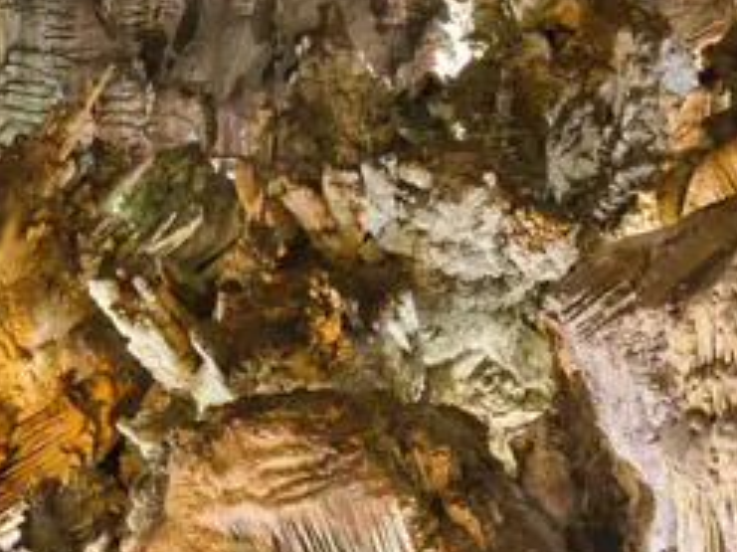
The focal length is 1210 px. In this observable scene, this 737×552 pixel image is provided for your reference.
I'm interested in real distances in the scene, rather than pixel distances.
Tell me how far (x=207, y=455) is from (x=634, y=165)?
15.7 feet

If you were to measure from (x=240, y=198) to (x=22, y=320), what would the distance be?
254cm

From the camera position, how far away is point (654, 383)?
6142mm

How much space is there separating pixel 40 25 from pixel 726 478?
599 inches

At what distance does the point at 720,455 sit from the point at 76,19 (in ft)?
49.5

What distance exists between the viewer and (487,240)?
36.0 ft

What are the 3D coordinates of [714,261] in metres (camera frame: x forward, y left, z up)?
(5.91, -1.63, 0.09)

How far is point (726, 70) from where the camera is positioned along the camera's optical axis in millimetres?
10653

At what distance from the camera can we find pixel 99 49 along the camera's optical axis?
18.6 meters

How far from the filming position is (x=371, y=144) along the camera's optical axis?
11.6 m

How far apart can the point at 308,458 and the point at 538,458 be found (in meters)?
3.05

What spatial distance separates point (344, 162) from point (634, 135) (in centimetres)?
267

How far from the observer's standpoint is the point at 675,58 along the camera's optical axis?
10929mm

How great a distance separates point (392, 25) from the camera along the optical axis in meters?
17.3

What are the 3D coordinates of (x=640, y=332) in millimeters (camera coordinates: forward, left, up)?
(6063, -1304, -256)

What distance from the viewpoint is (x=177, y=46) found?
63.0ft

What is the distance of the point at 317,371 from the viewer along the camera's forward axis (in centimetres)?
1039

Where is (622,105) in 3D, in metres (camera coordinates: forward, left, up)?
(11.11, -2.29, 1.57)
